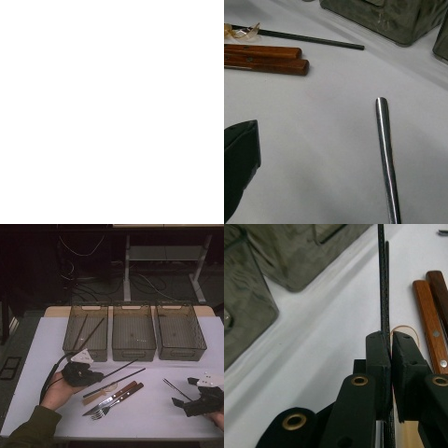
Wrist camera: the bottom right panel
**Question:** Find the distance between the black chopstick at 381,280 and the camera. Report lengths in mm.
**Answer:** Somewhere near 120 millimeters.

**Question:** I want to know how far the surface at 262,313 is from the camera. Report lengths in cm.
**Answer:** 16.4 centimeters from the camera.

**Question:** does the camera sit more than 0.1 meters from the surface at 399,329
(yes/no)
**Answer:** Yes

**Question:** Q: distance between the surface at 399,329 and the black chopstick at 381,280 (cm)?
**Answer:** They're about 7.0 centimeters apart.

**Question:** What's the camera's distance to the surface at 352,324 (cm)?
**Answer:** The depth is 18.1 centimeters.

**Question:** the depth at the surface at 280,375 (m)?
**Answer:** 0.162 meters from the camera.

